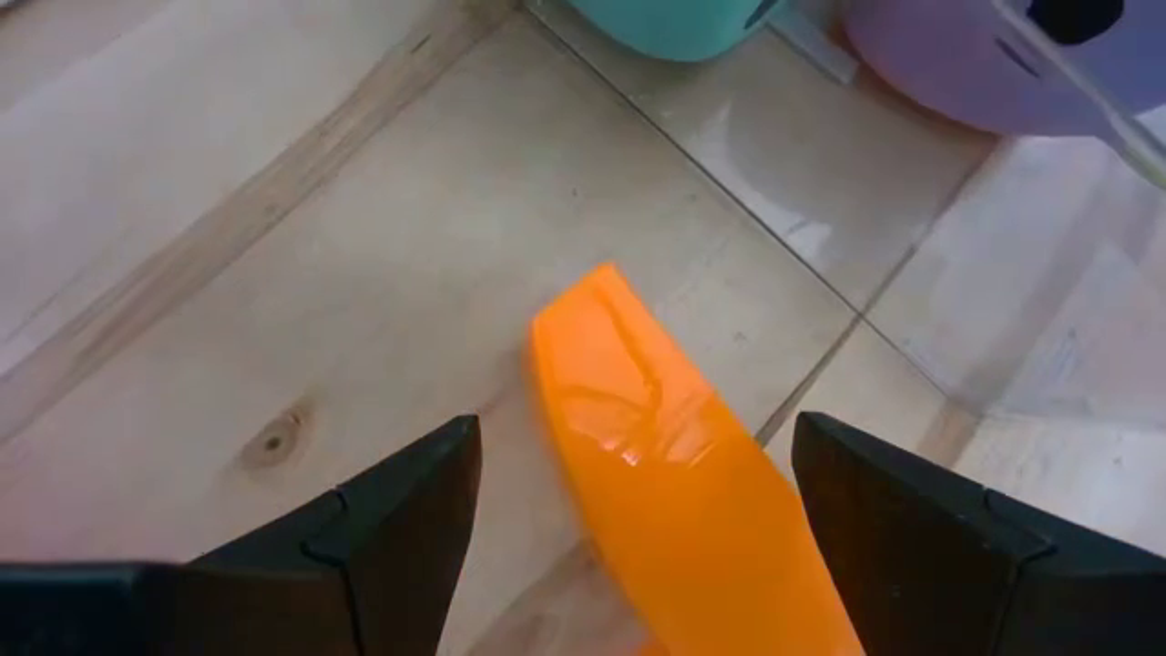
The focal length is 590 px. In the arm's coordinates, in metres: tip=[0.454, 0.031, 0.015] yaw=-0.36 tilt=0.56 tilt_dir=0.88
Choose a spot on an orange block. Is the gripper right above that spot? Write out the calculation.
Orange block: pixel (689, 507)
Spot straight below the gripper: (642, 437)
Error right in the picture ≈ 0.008 m
Error up in the picture ≈ -0.012 m
Picture right, in the arm's axes = (cos(yaw), sin(yaw)) = (cos(-0.36), sin(-0.36)) = (0.936, -0.352)
Picture up, in the arm's axes = (-sin(yaw), cos(yaw)) = (0.352, 0.936)
Move = error right * picture right + error up * picture up = 0.008 * (0.936, -0.352) + (-0.012) * (0.352, 0.936) = (0.003, -0.014) m
New position = tip + move = (0.454, 0.031) + (0.003, -0.014) = (0.457, 0.017) m
Distance to move = sqrt(0.003^2 + (-0.014)^2) = 0.014 m
Lined up (within 0.02 m)? 0.014 < 0.02, so yes
